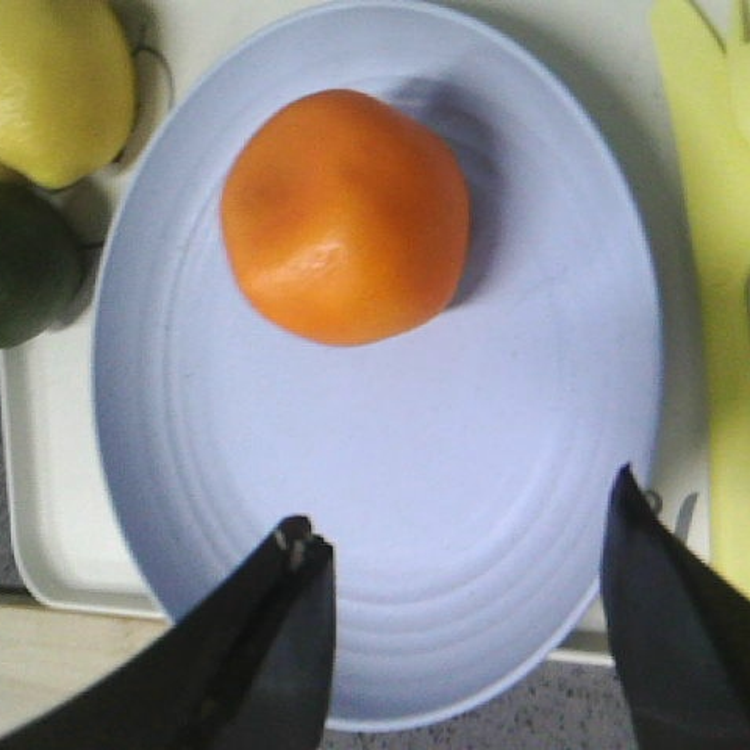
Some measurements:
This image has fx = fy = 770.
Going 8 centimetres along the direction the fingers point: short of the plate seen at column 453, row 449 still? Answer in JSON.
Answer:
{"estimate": true}
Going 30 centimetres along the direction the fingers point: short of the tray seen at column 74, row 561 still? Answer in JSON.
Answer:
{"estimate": false}
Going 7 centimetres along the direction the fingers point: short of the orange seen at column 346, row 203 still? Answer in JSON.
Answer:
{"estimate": true}
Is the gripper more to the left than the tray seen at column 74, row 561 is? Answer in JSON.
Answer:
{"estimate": false}
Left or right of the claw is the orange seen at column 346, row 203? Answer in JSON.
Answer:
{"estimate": "left"}
